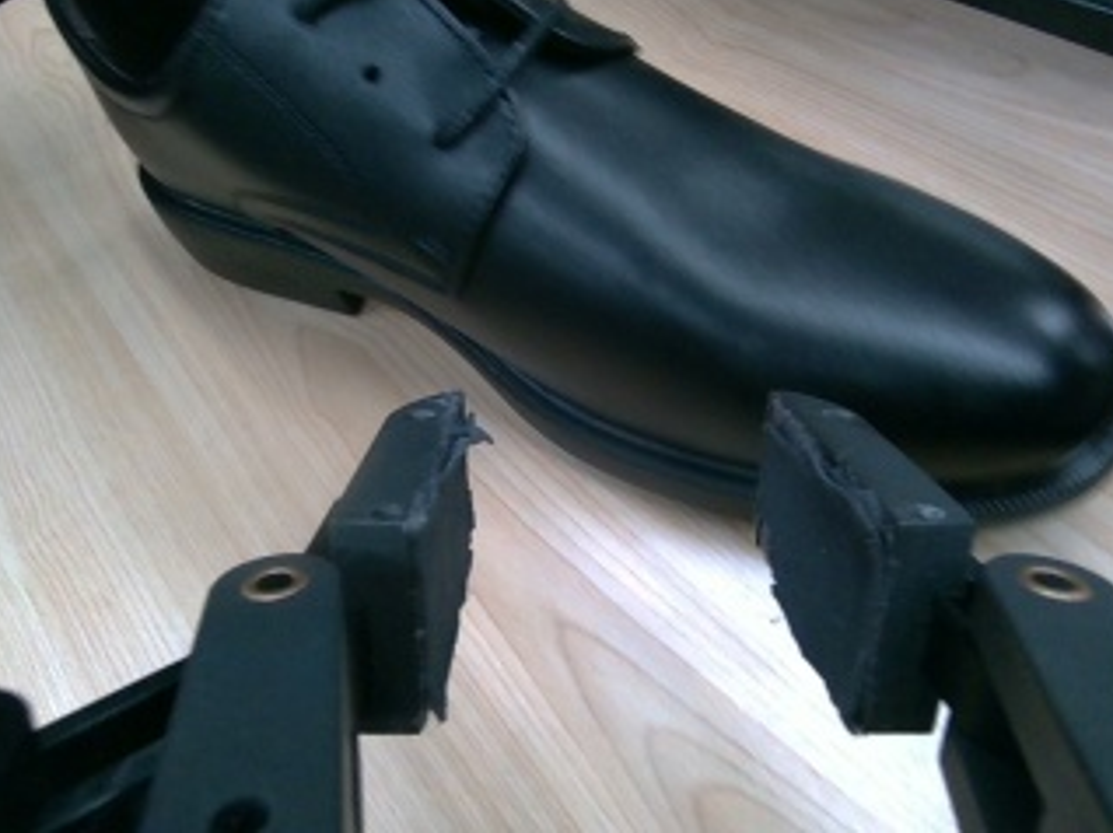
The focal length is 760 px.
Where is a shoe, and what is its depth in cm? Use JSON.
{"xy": [425, 152], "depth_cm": 16.0}
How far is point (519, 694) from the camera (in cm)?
17.4
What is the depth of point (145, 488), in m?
0.22
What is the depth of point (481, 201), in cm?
15.9
